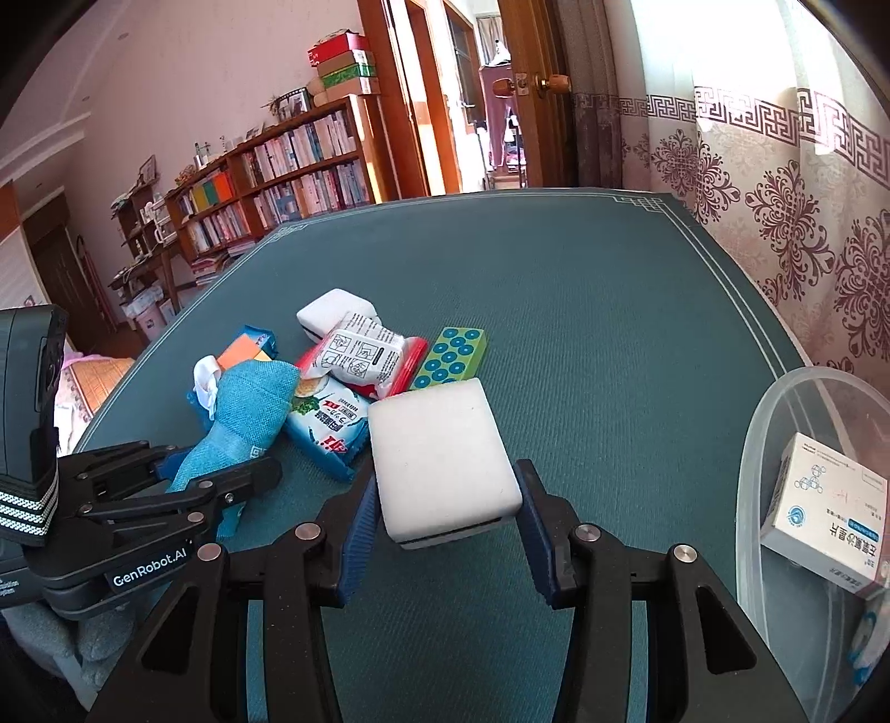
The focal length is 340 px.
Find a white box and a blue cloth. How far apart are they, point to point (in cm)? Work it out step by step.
White box: pixel (446, 480), depth: about 10.1 cm
Blue cloth: pixel (255, 395), depth: about 15.9 cm
Difference in the image plane: about 10.2 cm
Depth difference = 15.9 - 10.1 = 5.8 cm
Total distance = sqrt(difference in the image plane^2 + depth difference^2) = sqrt(10.2^2 + 5.8^2) = 11.7 cm
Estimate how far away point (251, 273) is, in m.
0.46
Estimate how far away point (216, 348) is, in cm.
31.7
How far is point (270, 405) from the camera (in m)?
0.16
